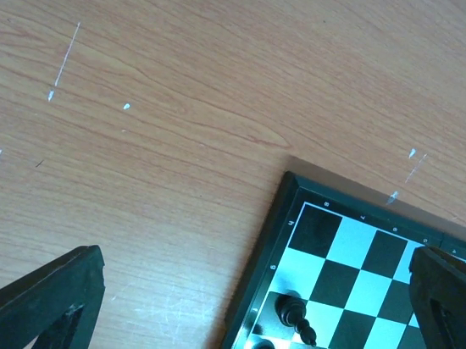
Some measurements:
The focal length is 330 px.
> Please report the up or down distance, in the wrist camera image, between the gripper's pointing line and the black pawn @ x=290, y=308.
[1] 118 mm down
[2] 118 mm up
[1]
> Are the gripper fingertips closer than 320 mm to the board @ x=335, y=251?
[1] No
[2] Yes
[2]
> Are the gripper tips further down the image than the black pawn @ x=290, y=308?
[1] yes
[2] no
[2]
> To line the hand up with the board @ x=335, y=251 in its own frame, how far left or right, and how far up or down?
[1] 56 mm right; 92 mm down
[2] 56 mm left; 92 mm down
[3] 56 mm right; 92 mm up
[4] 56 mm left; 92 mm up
[1]
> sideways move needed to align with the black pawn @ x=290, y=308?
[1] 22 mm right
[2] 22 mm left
[1]
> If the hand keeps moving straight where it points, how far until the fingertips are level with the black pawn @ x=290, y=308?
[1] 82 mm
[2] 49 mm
[1]
